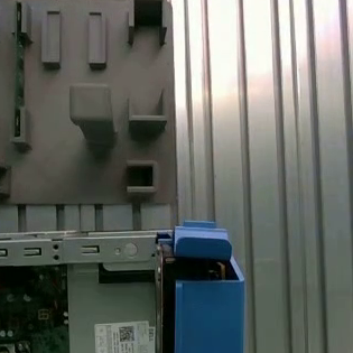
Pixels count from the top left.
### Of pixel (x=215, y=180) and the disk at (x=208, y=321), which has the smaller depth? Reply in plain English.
It looks like the disk at (x=208, y=321) is nearer.

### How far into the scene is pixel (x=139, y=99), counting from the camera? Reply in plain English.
Roughly 19 inches from the viewpoint.

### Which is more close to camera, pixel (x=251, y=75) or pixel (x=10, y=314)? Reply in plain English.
Going with pixel (x=10, y=314).

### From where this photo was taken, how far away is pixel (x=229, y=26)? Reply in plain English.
20 inches, roughly.

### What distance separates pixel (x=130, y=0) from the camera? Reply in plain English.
Looks like 17 inches.

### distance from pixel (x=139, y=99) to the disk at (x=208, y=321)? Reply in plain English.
Roughly 15 inches.

